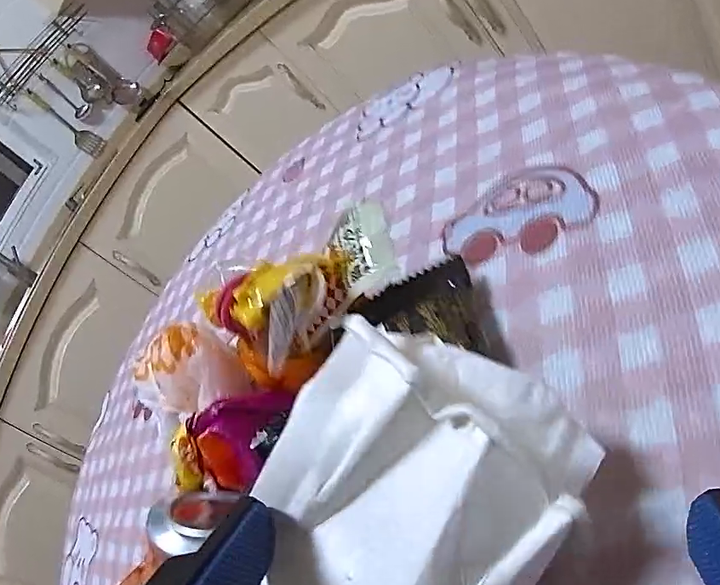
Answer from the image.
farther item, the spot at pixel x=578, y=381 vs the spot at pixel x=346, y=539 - the spot at pixel x=578, y=381
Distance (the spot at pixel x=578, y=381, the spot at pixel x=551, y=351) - 1.5 cm
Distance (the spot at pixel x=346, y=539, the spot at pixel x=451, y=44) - 86.9 cm
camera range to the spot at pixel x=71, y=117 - 156.9 cm
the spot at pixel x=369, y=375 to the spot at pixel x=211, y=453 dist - 10.3 cm
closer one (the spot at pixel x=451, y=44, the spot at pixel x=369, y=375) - the spot at pixel x=369, y=375
